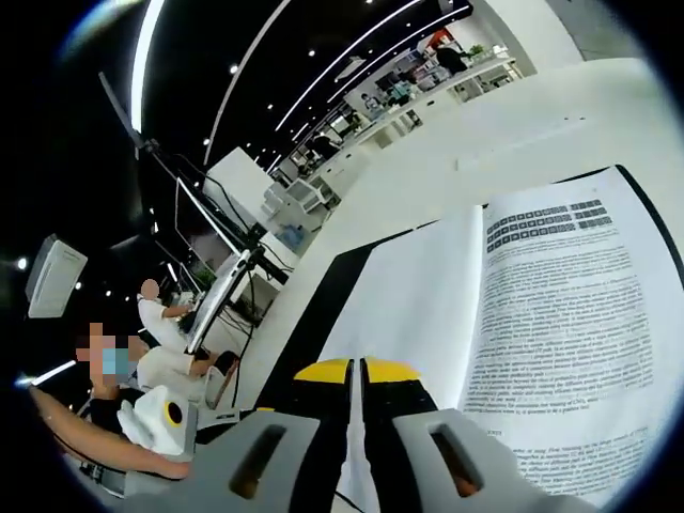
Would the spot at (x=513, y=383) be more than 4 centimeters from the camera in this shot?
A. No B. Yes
B. Yes
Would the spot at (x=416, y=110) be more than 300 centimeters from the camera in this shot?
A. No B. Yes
A. No
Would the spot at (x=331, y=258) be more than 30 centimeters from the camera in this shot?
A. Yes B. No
A. Yes
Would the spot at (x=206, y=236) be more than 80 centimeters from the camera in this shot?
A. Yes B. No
B. No
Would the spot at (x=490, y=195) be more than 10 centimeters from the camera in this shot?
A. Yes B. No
A. Yes
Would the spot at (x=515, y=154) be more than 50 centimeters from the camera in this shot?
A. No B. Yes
A. No
